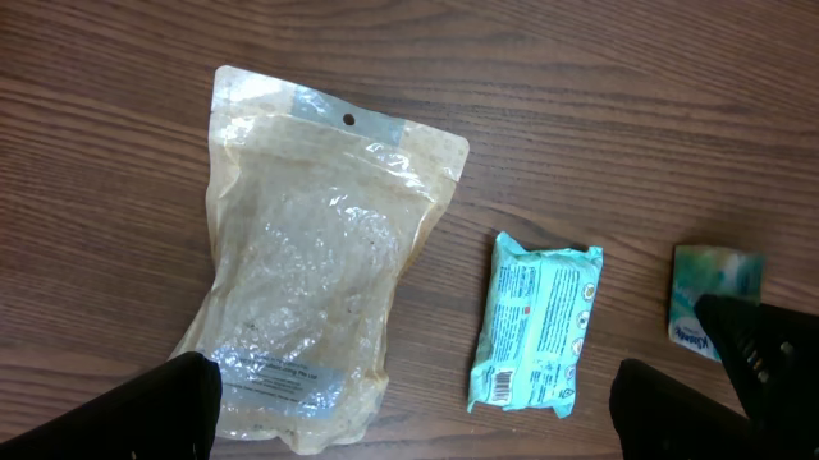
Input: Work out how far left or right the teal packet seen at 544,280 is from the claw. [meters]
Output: right by 0.089 m
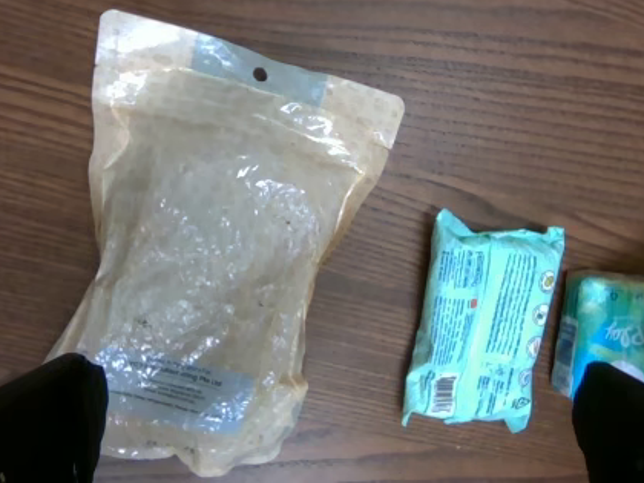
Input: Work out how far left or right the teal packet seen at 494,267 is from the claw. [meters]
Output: right by 0.089 m
